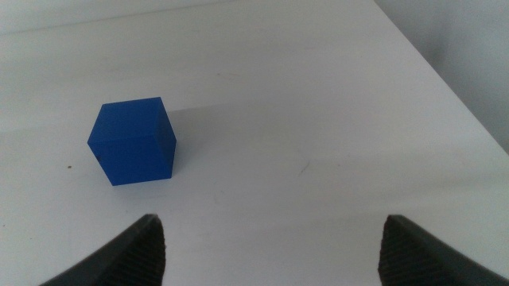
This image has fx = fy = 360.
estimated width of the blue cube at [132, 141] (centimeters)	7.4
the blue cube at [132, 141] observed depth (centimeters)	27.6
